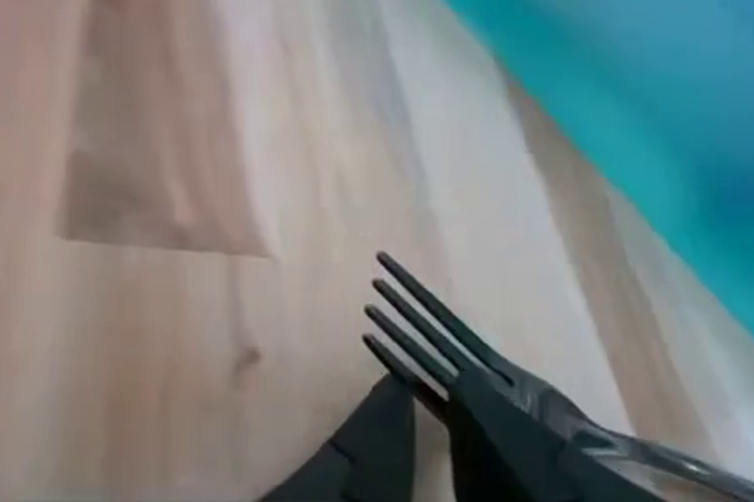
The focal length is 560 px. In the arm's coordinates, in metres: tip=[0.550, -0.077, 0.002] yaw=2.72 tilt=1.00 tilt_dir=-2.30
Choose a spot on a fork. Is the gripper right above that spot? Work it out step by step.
Fork: at (466, 352)
Where the gripper would land: (429, 396)
Gap right in the image: about 0.006 m
Gap up in the image: about 0.008 m
Image right, in the arm's axes = (cos(yaw), sin(yaw)) = (cos(2.72), sin(2.72)) = (-0.912, 0.409)
Image up, in the arm's axes = (-sin(yaw), cos(yaw)) = (-0.409, -0.912)
Move = gap right * image right + gap up * image up = 0.006 * (-0.912, 0.409) + 0.008 * (-0.409, -0.912) = (-0.009, -0.005) m
New position = tip + move = (0.550, -0.077) + (-0.009, -0.005) = (0.541, -0.082) m
Distance to move = sqrt((-0.009)^2 + (-0.005)^2) = 0.010 m
Lined up (within 0.02 m)? 0.010 < 0.02, so yes
